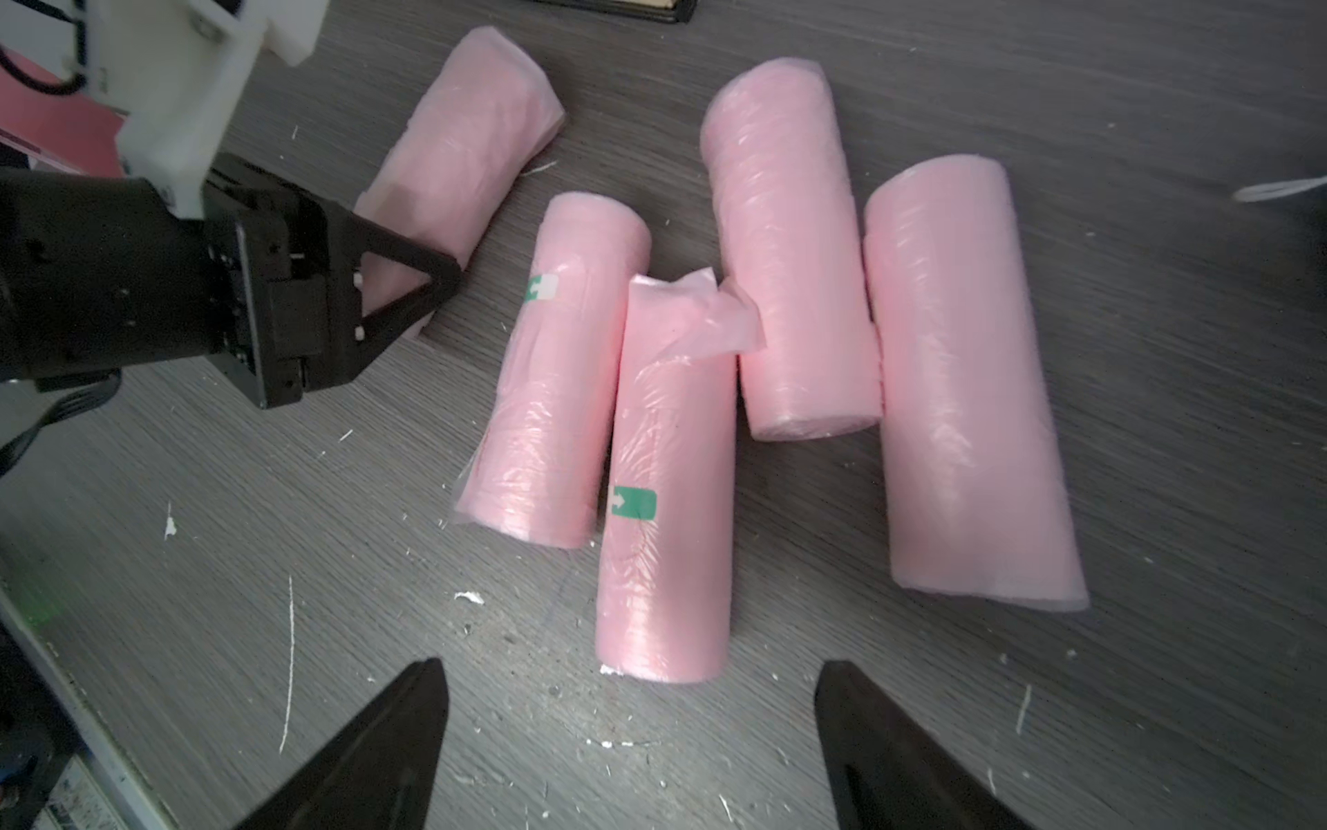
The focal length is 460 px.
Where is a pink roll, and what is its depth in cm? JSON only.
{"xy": [974, 476], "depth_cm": 14.4}
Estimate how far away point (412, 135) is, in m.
0.224
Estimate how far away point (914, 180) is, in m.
0.164
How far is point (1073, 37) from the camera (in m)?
0.203
